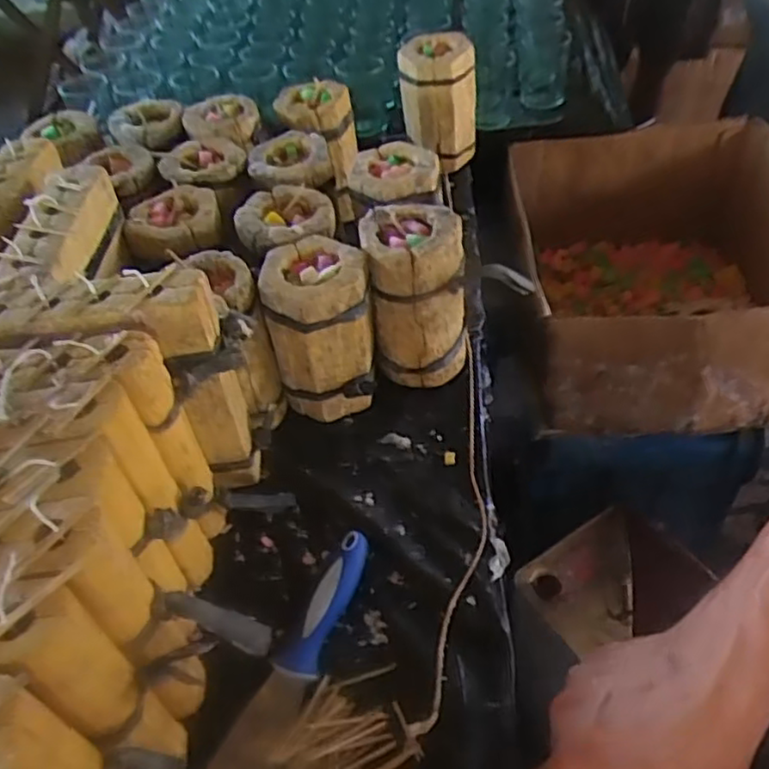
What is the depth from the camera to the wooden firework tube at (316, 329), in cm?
64.0
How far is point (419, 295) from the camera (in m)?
0.614
